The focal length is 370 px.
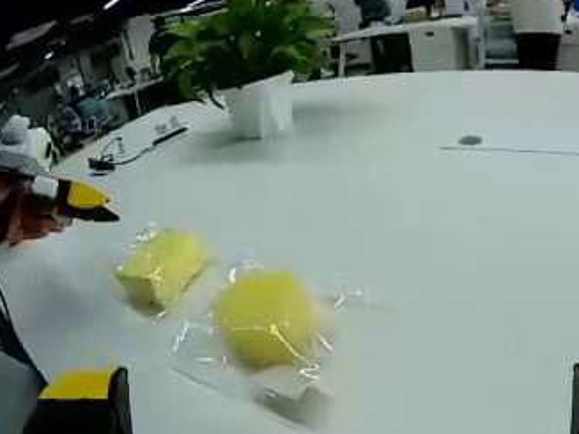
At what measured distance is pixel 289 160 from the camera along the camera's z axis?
0.651 metres

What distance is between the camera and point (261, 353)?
27.5 centimetres

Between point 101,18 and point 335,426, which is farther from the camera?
point 101,18

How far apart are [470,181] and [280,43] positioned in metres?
0.482

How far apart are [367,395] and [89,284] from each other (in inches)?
16.46

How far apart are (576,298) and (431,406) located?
15.4 cm

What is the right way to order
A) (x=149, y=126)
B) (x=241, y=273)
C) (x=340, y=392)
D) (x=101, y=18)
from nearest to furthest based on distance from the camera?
(x=340, y=392) < (x=241, y=273) < (x=149, y=126) < (x=101, y=18)

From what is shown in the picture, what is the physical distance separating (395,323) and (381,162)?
12.62 inches

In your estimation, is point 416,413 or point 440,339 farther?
point 440,339

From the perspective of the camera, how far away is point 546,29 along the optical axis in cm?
185.2

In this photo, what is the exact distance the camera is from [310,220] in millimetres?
460

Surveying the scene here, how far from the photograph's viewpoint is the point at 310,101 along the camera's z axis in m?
1.003

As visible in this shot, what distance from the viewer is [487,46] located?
258.0cm

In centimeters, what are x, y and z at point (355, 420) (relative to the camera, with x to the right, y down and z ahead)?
(3.9, 13.7, 22.1)

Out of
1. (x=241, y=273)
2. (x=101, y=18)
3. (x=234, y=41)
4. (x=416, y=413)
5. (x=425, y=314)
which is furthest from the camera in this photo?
(x=101, y=18)

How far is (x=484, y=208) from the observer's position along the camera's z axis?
1.242 ft

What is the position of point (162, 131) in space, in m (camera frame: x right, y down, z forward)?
(-0.434, -0.277, 1.180)

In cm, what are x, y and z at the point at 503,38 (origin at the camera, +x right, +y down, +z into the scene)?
(171.6, -149.7, 244.9)

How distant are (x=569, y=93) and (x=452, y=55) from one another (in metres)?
2.425

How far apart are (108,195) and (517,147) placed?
0.826m

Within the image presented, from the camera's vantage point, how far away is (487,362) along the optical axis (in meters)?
0.223

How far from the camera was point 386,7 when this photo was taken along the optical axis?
405.3cm

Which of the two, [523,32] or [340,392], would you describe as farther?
[523,32]
